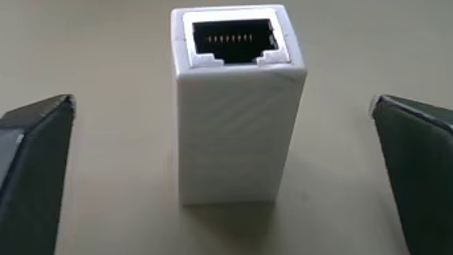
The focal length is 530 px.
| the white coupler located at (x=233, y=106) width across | 2.0cm. |
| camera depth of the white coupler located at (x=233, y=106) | 8.6cm. |
